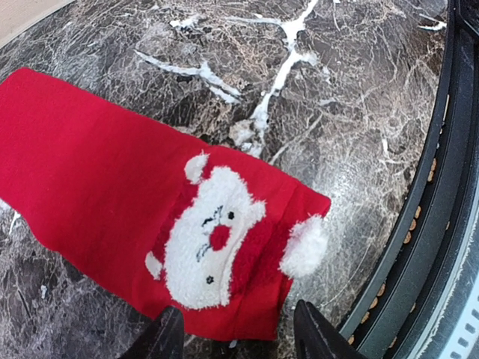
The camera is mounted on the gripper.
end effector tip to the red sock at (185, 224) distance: 1.7 inches
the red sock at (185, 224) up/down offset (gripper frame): up: 0.9 inches
